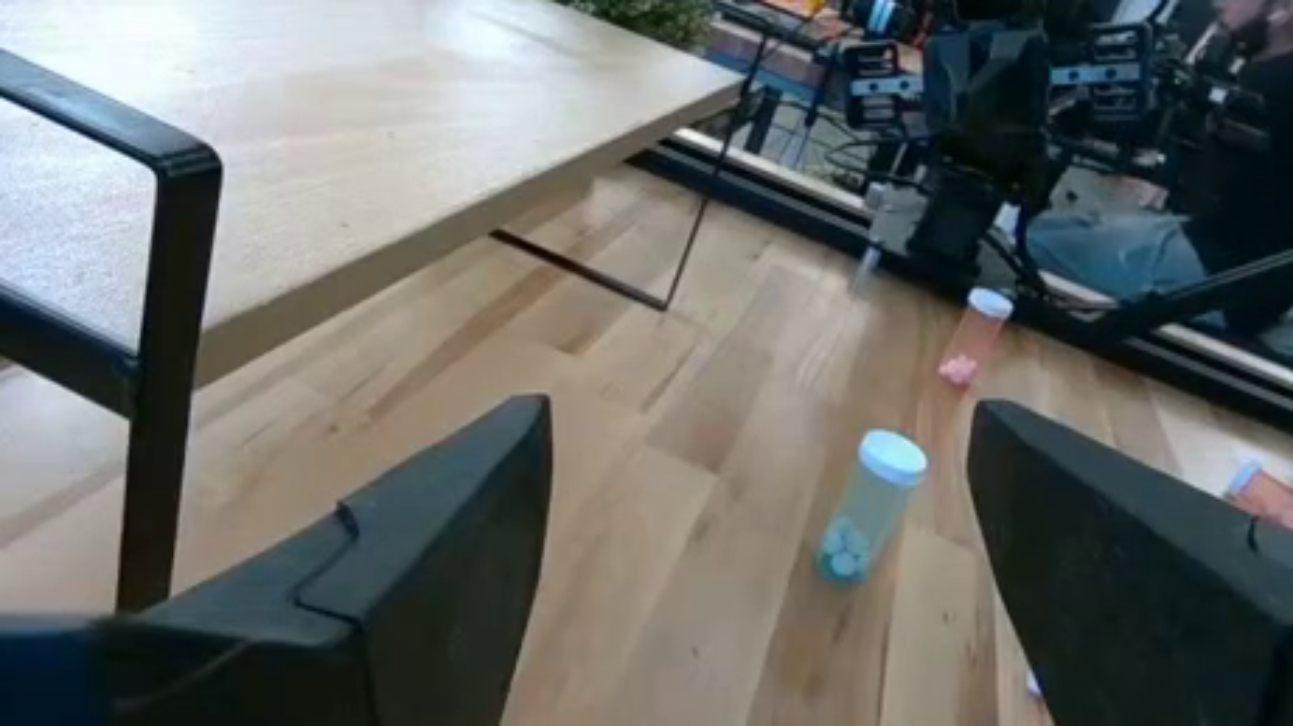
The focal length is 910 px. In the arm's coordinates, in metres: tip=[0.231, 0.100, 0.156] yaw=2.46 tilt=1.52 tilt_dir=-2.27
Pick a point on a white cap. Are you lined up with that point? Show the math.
White cap: pixel (893, 458)
Spot straight below the gripper: below the picture
Gap right in the picture ≈ 0.104 m
Gap up in the picture ≈ 0.202 m
Picture right, in the arm's axes = (cos(yaw), sin(yaw)) = (cos(2.46), sin(2.46)) = (-0.777, 0.630)
Picture up, in the arm's axes = (-sin(yaw), cos(yaw)) = (-0.630, -0.777)
Move = gap right × picture right + gap up × picture up = 0.104 × (-0.777, 0.630) + 0.202 × (-0.630, -0.777) = (-0.208, -0.091) m
Goal = tip + move = (0.231, 0.100) + (-0.208, -0.091) = (0.023, 0.009) m
Distance to move = √((-0.208)² + (-0.091)²) = 0.227 m
Lined up (within 0.02 m)? 0.227 ≥ 0.02, so no
